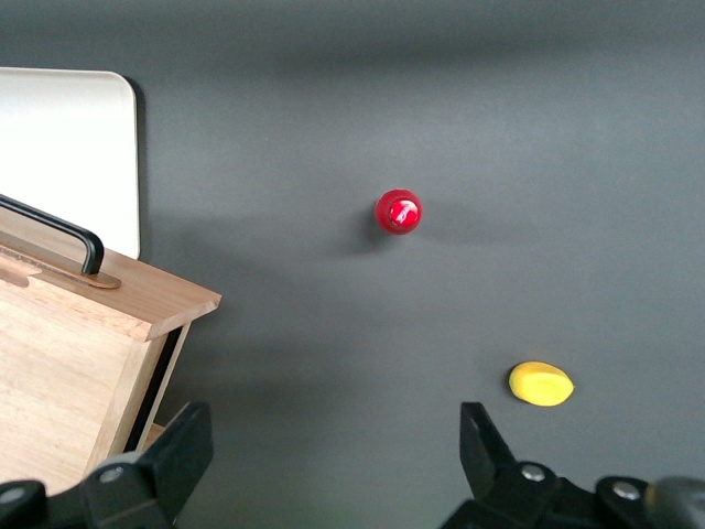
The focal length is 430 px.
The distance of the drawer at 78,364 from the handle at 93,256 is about 4.9 inches.
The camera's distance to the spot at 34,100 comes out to 22.7 inches.
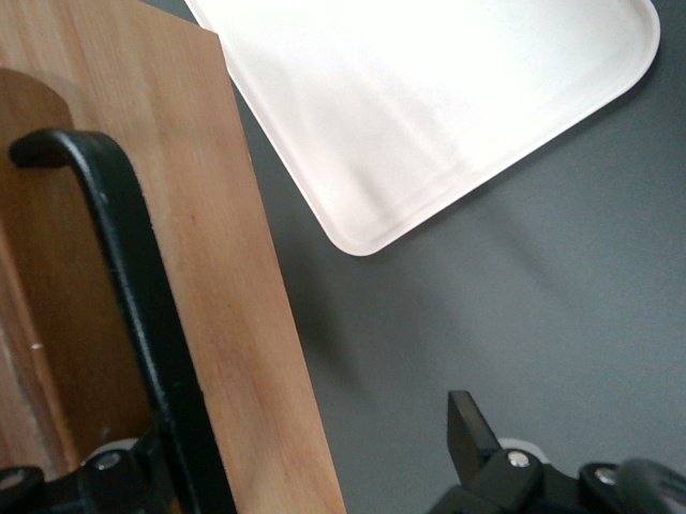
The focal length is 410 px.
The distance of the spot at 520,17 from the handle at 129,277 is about 12.0 inches.
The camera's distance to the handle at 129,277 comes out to 4.2 inches.
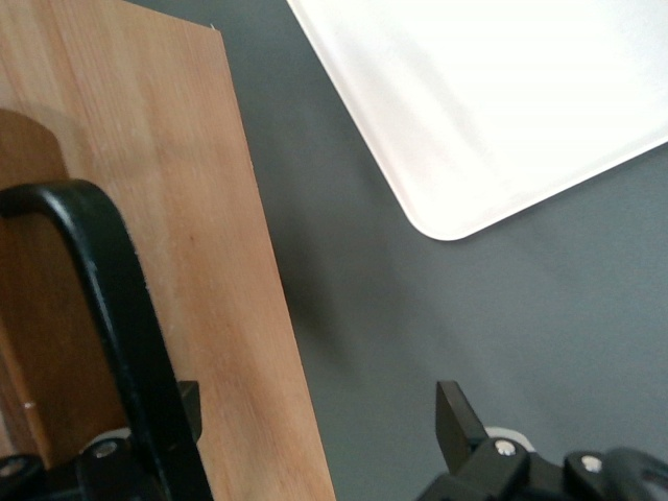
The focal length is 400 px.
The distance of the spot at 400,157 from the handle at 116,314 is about 10.7 inches.
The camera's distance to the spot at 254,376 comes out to 7.1 inches.
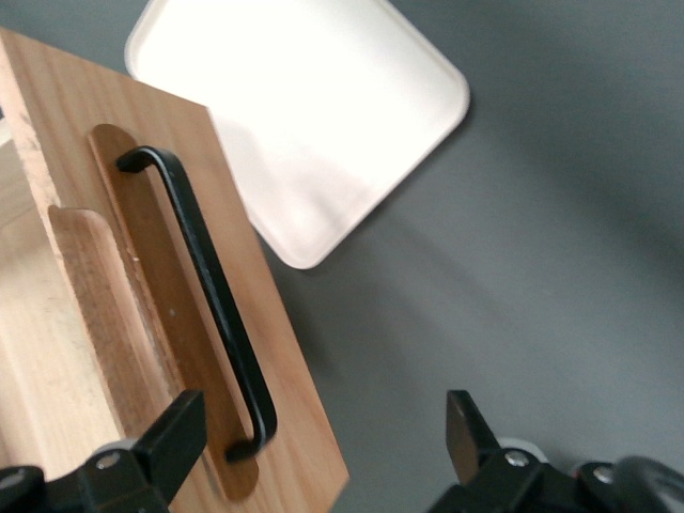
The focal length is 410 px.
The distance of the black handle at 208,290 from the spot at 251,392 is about 2.0 inches.
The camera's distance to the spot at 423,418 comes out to 17.8 inches.
